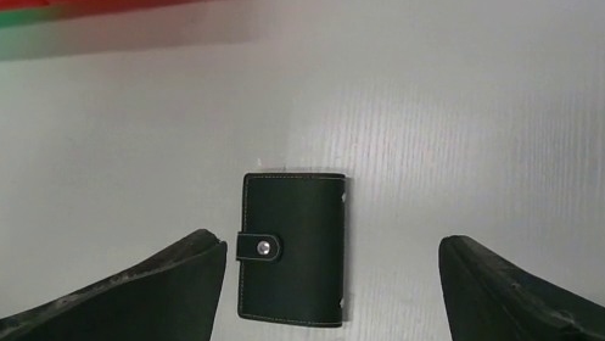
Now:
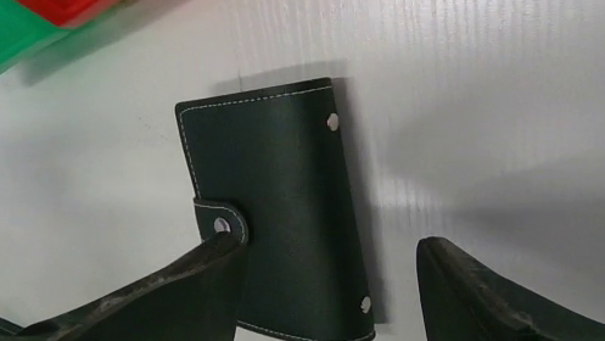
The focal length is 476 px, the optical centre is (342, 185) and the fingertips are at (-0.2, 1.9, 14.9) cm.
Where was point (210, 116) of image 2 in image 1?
[267, 183]
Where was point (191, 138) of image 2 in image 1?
[251, 194]
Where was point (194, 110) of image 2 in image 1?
[257, 178]
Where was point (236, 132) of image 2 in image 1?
[286, 194]
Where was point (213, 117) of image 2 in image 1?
[269, 184]
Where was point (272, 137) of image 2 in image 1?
[309, 198]
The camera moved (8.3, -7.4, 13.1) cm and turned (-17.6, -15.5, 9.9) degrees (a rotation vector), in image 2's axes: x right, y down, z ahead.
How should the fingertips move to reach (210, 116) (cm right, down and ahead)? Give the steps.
In image 1: (267, 183)
Lens distortion: small
Without the rotation = (267, 183) rotated by (17.6, 15.5, -9.9) degrees = (384, 34)
Disparity in x = 384 - 210 = 174 px
Pixels from centre = 384 - 342 = 42 px
Depth = (focal length * move right - pixels from centre * move ahead) / disparity = (476 * 8.3 - 42 * 13.1) / 174 = (3950.8 - 550.2) / 174 = 3400.6 / 174 = 19.5 cm
Right of the camera = (x - centre x) * depth / focal length = (210 - 342) * 19.5 / 476 = -5.4 cm
Down from the camera = (y - centre y) * depth / focal length = (116 - 185) * 19.5 / 476 = -2.8 cm
From the fingertips = (right, down, depth) - fingertips = (-5.4, -2.8, 19.5) - (-0.2, 1.9, 14.9) = (-5.2, -4.7, 4.6) cm
If I closed now, would that point be between the fingertips? no
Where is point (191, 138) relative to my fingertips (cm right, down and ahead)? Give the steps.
In image 1: (251, 194)
Lens distortion: small
Without the rotation = (251, 194) rotated by (17.6, 15.5, -9.9) degrees = (370, 50)
Disparity in x = 370 - 191 = 179 px
Pixels from centre = 370 - 342 = 28 px
Depth = (focal length * move right - pixels from centre * move ahead) / disparity = (476 * 8.3 - 28 * 13.1) / 179 = (3950.8 - 366.8) / 179 = 3584 / 179 = 20.0 cm
Right of the camera = (x - centre x) * depth / focal length = (191 - 342) * 20.0 / 476 = -6.3 cm
Down from the camera = (y - centre y) * depth / focal length = (138 - 185) * 20.0 / 476 = -2.0 cm
From the fingertips = (right, down, depth) - fingertips = (-6.3, -2.0, 20.0) - (-0.2, 1.9, 14.9) = (-6.1, -3.9, 5.1) cm
If I closed now, would that point be between the fingertips? no
